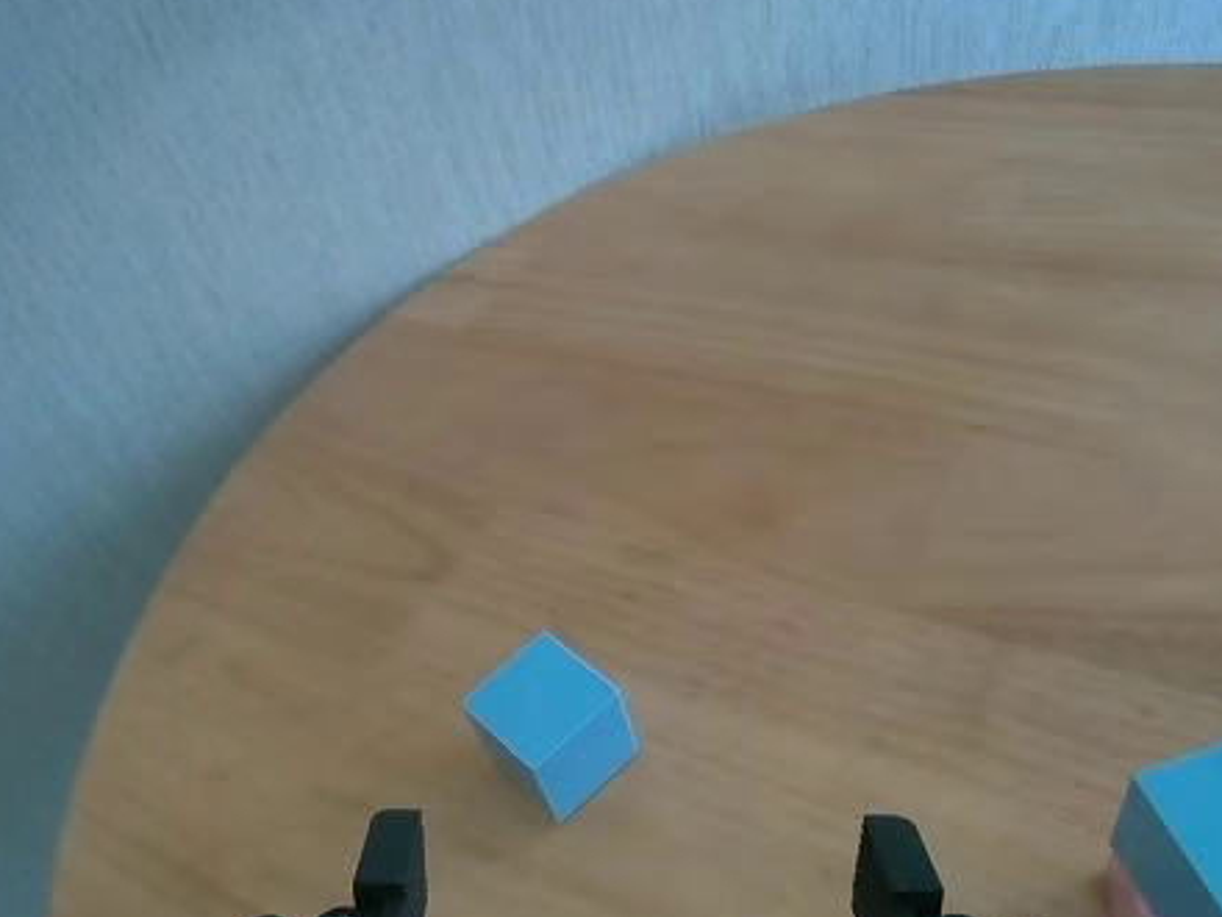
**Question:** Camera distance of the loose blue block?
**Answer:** 27.4 cm.

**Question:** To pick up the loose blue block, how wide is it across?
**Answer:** 4.2 cm.

